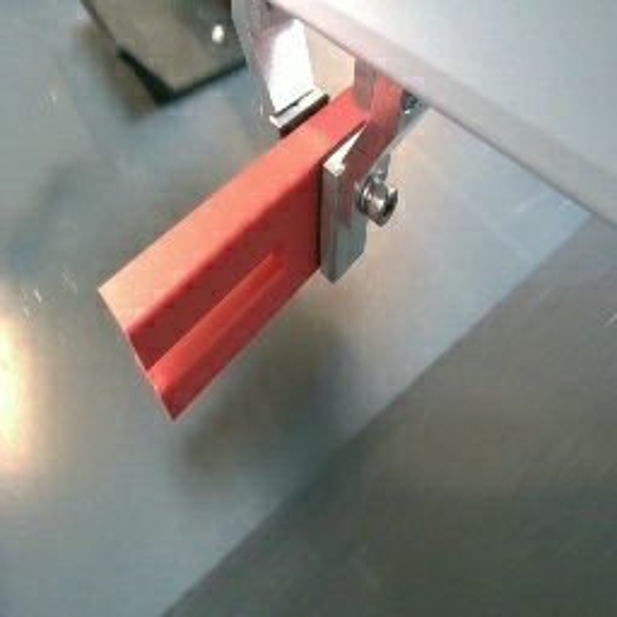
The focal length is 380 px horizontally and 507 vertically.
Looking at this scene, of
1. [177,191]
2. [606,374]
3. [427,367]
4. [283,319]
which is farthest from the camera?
[177,191]

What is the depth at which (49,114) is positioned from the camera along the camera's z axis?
245mm

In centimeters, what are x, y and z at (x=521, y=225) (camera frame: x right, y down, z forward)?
(11.8, -3.3, 20.0)

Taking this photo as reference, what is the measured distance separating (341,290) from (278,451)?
6.6 cm

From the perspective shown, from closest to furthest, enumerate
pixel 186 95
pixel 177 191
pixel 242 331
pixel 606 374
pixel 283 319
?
1. pixel 606 374
2. pixel 242 331
3. pixel 283 319
4. pixel 177 191
5. pixel 186 95

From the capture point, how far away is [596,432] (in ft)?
0.284

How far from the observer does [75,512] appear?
136mm

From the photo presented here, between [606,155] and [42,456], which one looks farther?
[42,456]

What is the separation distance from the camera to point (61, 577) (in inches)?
5.00

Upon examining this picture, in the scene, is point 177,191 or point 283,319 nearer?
point 283,319

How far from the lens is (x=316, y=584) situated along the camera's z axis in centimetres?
9.3

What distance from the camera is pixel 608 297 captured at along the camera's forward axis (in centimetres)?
12.8

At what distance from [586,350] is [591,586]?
0.066 m

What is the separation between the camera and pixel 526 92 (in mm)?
60

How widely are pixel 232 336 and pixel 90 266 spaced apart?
0.106 meters

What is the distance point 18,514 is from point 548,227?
25.9cm

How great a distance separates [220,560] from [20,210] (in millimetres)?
185

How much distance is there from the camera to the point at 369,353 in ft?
0.543

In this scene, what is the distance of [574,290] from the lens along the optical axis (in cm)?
14.3

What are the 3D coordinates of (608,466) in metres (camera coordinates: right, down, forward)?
(0.065, 0.025, 0.078)

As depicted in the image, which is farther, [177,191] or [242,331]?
[177,191]

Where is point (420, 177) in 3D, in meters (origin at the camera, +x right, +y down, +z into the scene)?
(0.069, -0.057, 0.217)

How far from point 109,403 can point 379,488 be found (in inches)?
4.43
